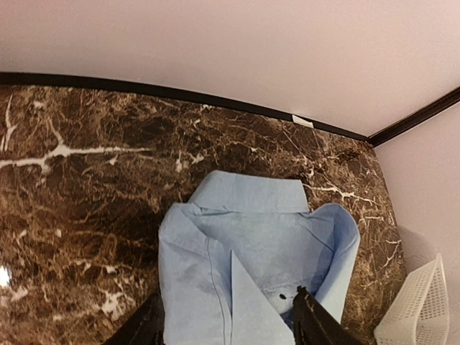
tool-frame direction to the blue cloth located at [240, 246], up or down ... down
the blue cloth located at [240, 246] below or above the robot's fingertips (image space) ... above
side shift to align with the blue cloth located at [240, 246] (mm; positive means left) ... -16
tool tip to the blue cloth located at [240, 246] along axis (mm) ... 155
